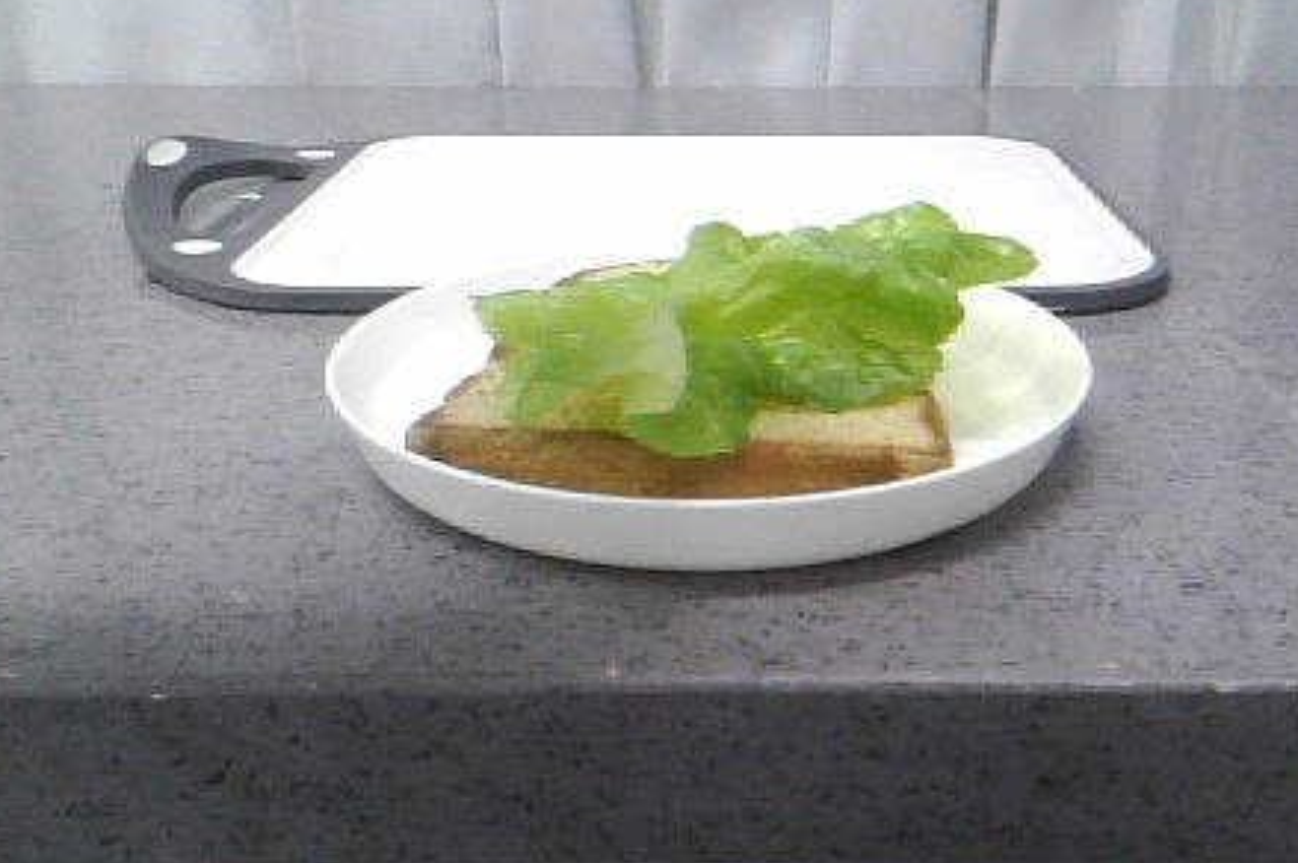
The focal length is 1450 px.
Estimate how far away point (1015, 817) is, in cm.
26.9
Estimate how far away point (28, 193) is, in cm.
88.3
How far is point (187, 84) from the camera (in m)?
0.859
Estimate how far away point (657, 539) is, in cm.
28.1
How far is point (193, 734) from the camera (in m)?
0.262
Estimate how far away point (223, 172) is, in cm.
58.6
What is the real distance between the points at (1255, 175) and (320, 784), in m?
0.746
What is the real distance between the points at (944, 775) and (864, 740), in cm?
1.6
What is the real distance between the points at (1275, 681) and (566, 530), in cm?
13.4
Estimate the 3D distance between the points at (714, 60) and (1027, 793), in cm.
65.2
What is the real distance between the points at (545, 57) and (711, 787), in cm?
65.3
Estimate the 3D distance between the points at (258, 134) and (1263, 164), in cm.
59.3
